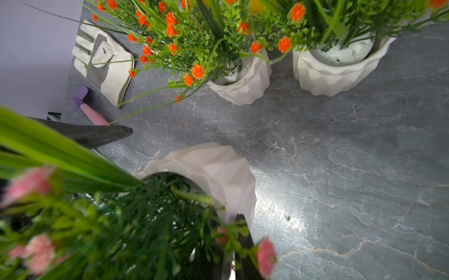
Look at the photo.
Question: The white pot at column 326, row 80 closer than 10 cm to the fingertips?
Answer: nope

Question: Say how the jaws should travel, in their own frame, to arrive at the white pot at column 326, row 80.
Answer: Move the gripper 10.7 cm to the right, 6.3 cm up and 11.5 cm forward.

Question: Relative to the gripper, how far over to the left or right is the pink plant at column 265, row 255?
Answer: Close to 1.6 cm to the right.

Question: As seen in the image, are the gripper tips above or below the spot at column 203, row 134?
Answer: In the image, the gripper tips are below the spot at column 203, row 134.

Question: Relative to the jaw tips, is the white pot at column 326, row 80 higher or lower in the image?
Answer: The white pot at column 326, row 80 is higher in the image.

